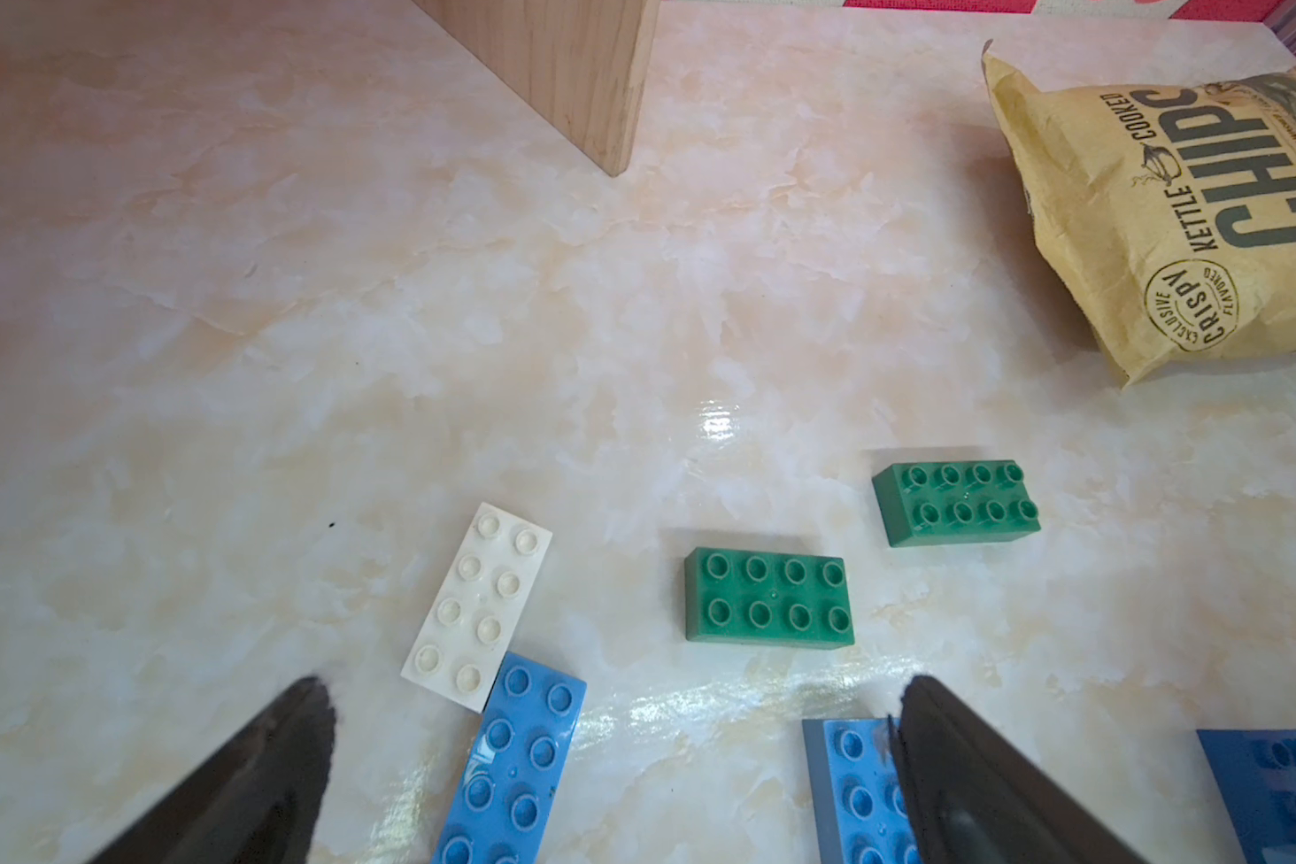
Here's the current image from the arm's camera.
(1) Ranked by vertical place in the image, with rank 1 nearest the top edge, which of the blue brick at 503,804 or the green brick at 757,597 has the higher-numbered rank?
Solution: the blue brick
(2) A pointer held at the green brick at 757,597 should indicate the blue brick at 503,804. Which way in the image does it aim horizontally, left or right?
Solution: left
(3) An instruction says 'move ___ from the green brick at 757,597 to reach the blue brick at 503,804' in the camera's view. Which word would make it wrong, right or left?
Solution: right
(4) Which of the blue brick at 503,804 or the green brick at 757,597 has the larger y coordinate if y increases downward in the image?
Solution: the blue brick
